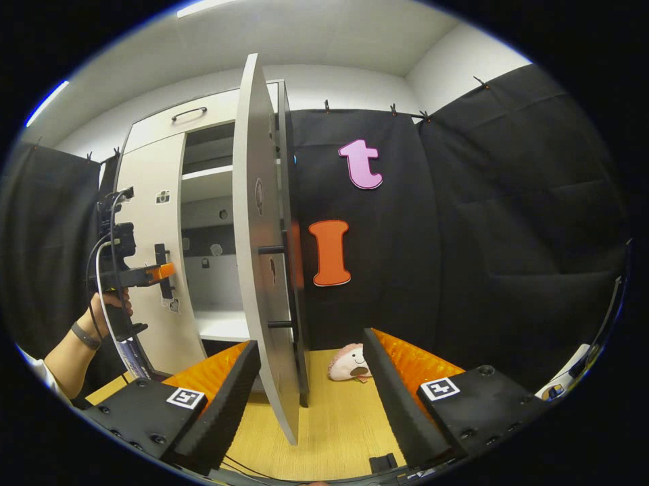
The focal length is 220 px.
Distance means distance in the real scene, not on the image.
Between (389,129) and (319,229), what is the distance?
22.23 inches

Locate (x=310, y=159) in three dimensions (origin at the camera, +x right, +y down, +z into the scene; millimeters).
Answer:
(-46, -349, 746)

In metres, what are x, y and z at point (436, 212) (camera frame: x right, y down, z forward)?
(0.435, -0.133, 0.757)

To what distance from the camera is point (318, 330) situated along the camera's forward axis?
80.9 cm

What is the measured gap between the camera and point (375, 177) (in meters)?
0.750

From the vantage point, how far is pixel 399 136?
29.89 inches

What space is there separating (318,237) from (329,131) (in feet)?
1.592

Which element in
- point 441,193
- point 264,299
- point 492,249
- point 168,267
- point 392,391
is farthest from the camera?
point 441,193

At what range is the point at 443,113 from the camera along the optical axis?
65.2cm

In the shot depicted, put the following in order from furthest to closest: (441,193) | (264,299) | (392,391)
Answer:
(441,193) → (264,299) → (392,391)

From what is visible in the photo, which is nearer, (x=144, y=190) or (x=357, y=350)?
(x=144, y=190)

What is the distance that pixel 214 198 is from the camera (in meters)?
0.619

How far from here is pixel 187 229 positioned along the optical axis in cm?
61.5

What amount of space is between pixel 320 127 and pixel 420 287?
80.5 cm

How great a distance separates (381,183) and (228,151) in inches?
21.18

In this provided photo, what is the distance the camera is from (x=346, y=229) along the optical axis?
753 millimetres

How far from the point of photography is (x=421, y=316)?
0.755 m

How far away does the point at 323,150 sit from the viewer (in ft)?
2.459

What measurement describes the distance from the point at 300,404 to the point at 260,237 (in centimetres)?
60.0

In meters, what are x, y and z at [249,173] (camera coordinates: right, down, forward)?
(-0.068, -0.073, 0.180)

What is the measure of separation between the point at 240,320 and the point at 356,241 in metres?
0.478

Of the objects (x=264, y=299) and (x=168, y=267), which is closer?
(x=264, y=299)

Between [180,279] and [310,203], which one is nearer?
[180,279]
